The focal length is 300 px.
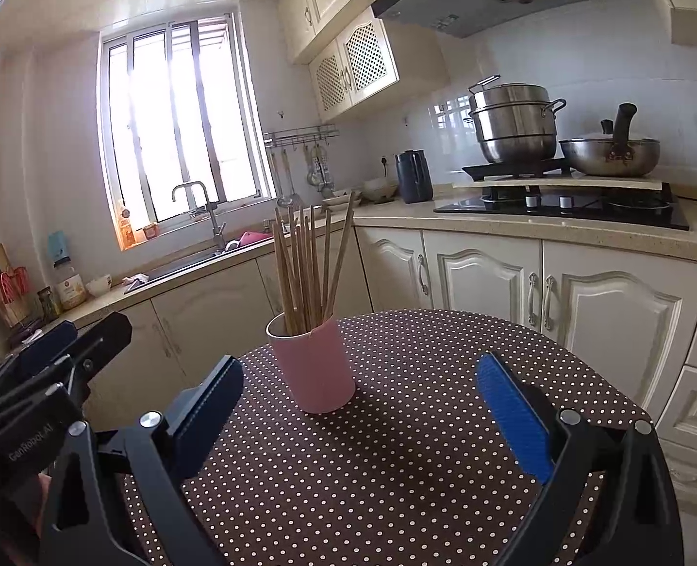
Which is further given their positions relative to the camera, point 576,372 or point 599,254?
point 599,254

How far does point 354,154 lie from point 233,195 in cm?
79.6

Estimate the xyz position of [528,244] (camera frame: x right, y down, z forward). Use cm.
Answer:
(41.9, -8.7, 60.1)

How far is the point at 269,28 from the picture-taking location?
133.7 centimetres

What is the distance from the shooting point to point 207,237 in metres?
1.465

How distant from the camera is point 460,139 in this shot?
126.5 centimetres

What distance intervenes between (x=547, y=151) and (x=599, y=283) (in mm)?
457

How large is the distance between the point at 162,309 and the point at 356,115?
4.791 ft

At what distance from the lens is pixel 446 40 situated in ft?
3.297

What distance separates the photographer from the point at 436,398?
31.7cm

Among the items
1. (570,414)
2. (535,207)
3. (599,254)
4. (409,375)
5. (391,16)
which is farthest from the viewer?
(391,16)

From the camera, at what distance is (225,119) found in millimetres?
1475

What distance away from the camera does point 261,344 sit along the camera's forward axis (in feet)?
3.747

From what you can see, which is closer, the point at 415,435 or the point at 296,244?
the point at 415,435

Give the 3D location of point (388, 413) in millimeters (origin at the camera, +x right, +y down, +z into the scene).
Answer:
(44, 149, 314)

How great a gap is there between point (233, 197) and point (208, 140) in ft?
1.260

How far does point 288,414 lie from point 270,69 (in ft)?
6.118

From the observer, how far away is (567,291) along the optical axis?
543 mm

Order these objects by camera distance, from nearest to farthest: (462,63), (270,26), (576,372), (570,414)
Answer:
1. (570,414)
2. (576,372)
3. (462,63)
4. (270,26)

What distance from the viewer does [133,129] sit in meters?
1.195

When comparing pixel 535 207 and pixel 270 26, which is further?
pixel 270 26

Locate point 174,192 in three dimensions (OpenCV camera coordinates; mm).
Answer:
(-808, -408, 1161)

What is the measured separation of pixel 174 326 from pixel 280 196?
3.247ft
